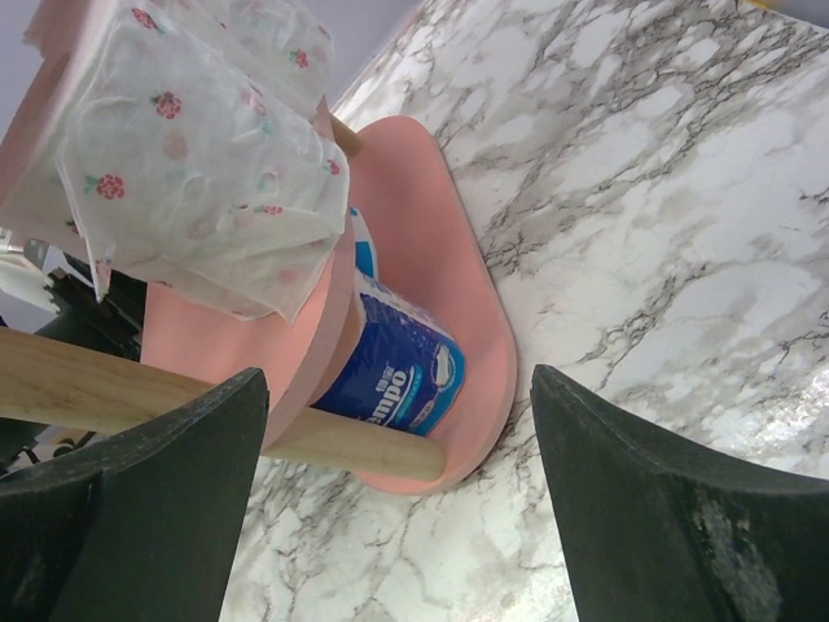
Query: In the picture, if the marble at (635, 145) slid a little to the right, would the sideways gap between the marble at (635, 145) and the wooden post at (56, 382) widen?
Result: yes
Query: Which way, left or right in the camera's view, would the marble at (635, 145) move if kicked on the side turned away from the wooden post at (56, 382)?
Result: left
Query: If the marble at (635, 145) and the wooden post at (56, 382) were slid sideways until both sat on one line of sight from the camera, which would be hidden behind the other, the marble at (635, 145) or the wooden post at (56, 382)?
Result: the marble
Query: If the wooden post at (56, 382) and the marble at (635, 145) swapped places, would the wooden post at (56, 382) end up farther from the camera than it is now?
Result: yes
